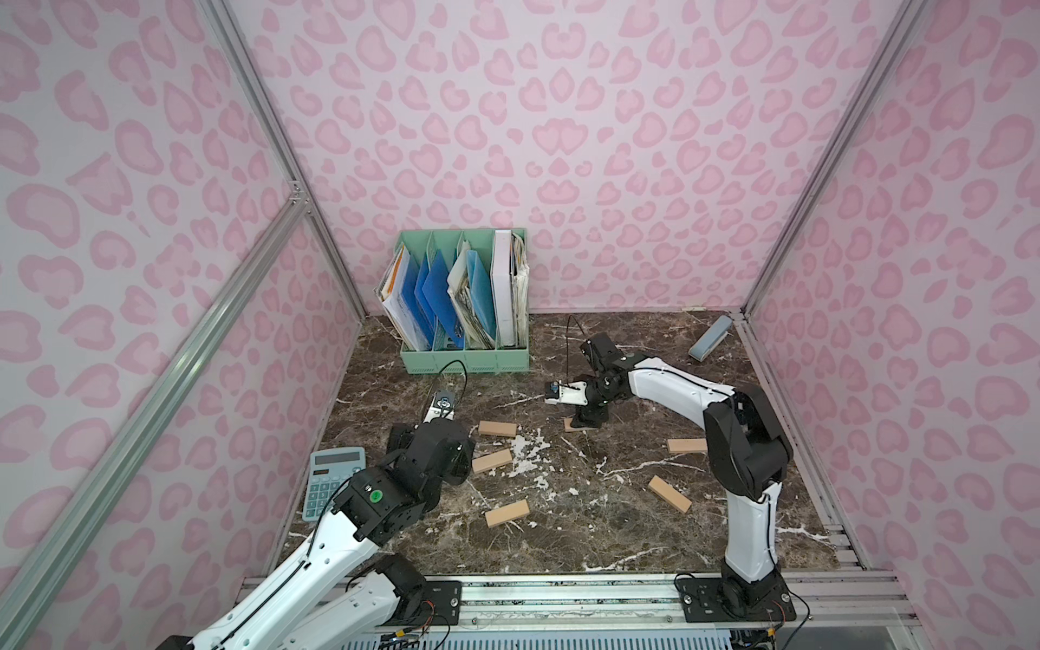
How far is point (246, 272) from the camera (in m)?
0.758
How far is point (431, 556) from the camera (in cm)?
81.0
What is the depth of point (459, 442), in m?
0.547
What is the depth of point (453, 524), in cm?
84.6
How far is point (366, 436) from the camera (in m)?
0.978
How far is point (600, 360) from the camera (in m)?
0.790
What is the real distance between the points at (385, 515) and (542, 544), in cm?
44.4
